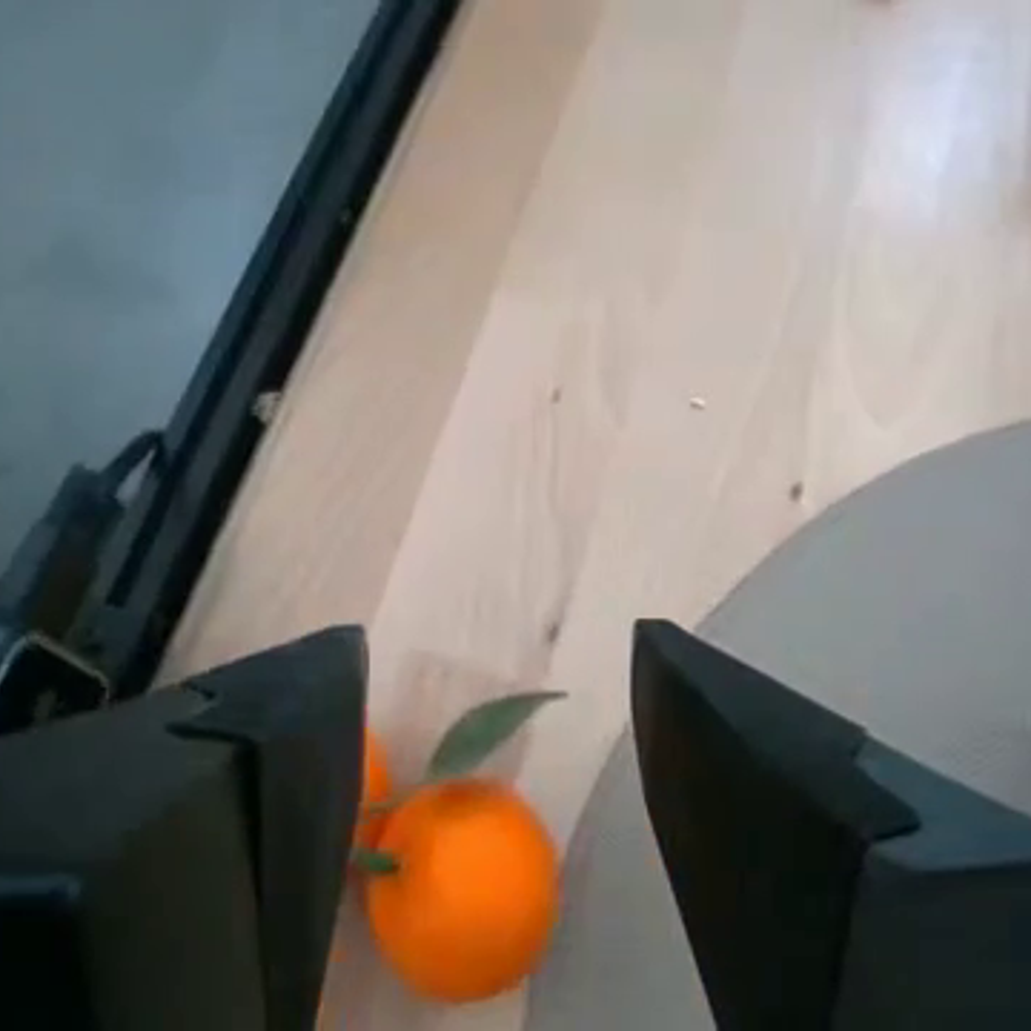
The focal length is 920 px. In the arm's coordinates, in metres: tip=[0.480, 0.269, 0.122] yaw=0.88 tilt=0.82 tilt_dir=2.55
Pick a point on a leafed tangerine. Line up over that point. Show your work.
Leafed tangerine: at (459, 880)
Spot straight below the gripper: (516, 788)
Gap right in the picture: about -0.012 m
Gap up in the picture: about -0.019 m
Picture right, in the arm's axes = (cos(yaw), sin(yaw)) = (cos(0.88), sin(0.88)) = (0.637, 0.771)
Picture up, in the arm's axes = (-sin(yaw), cos(yaw)) = (-0.771, 0.637)
Move = gap right * picture right + gap up * picture up = -0.012 * (0.637, 0.771) + (-0.019) * (-0.771, 0.637) = (0.007, -0.021) m
Target = tip + move = (0.480, 0.269) + (0.007, -0.021) = (0.487, 0.248) m
Distance to move = sqrt(0.007^2 + (-0.021)^2) = 0.022 m
Lined up already (within 0.02 m)? 0.022 >= 0.02, so no
